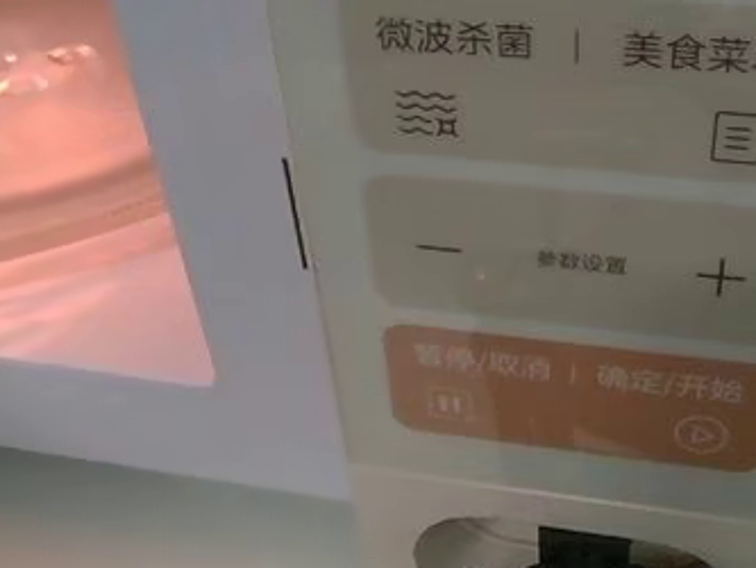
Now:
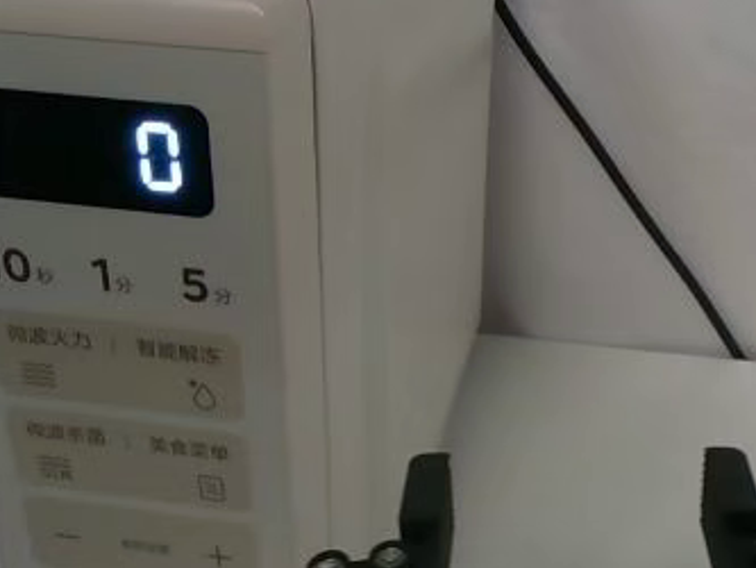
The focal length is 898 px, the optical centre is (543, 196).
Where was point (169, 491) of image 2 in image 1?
[647, 150]
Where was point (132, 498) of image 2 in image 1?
[571, 168]
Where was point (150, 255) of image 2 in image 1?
out of view
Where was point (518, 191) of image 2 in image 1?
out of view
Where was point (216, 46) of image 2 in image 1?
out of view
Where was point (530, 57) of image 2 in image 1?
out of view
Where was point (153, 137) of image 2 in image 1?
out of view
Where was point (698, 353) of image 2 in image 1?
out of view
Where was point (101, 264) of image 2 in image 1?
out of view
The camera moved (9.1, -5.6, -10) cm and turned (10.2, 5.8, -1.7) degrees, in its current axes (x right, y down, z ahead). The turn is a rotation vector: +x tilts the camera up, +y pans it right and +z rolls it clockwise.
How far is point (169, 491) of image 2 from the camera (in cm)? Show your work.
Same point in image 1: (647, 150)
Lens distortion: small
With the camera's turn undone = (647, 150) rotated by (-10.2, -5.8, 1.7) degrees = (555, 312)
Shift in x = 555 - 169 = 386 px
Pixels from centre = 555 - 543 = 12 px
Depth = (focal length × move right - pixels from centre × move ahead) / shift = (898 × 9.1 - 12 × (-10)) / 386 = (8171.8 - (-120)) / 386 = 8291.8 / 386 = 21.5 cm
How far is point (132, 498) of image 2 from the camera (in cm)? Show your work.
Same point in image 1: (571, 168)
Lens distortion: small
With the camera's turn undone = (571, 168) rotated by (-10.2, -5.8, 1.7) degrees = (478, 329)
Shift in x = 478 - 132 = 346 px
Pixels from centre = 478 - 543 = -65 px
Depth = (focal length × move right - pixels from centre × move ahead) / shift = (898 × 9.1 - (-65) × (-10)) / 346 = (8171.8 - 650) / 346 = 7521.8 / 346 = 21.7 cm
